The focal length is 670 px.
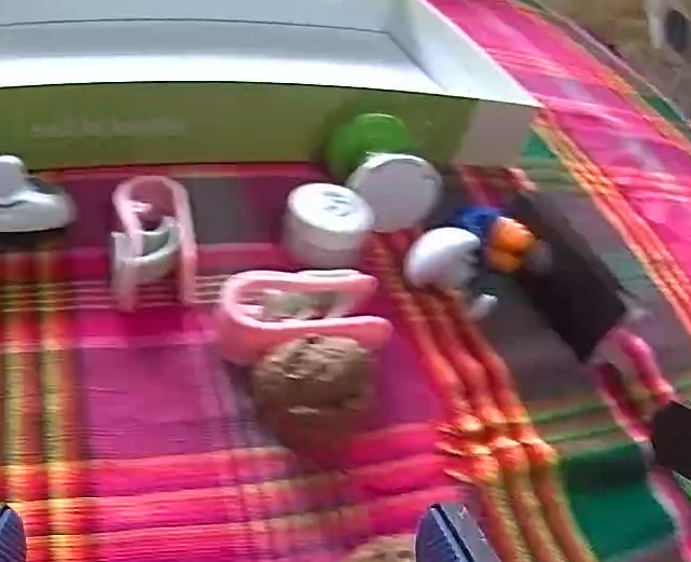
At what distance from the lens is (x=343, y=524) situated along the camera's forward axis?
0.508ft

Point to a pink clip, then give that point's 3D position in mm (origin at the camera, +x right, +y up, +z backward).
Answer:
(302, 309), at (-12, -8, -187)

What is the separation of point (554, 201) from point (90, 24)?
0.820 ft

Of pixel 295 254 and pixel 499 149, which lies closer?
pixel 295 254

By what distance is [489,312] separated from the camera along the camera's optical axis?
0.751 ft

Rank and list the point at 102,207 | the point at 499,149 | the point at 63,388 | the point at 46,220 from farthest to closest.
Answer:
the point at 499,149, the point at 102,207, the point at 46,220, the point at 63,388

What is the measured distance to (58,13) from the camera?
0.308 metres

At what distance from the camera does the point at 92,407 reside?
15.8cm

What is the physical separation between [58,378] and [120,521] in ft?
0.149

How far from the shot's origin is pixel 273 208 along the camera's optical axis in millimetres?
238

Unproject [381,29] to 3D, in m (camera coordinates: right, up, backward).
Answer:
(0.026, 0.155, -0.391)

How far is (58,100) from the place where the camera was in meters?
0.201

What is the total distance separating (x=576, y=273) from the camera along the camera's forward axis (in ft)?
0.735

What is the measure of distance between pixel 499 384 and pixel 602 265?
2.39 inches

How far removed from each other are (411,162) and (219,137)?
71 millimetres

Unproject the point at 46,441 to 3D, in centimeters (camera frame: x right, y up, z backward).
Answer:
(-7.2, -3.9, -14.7)

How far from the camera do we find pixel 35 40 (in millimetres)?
292

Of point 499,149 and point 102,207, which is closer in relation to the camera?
point 102,207
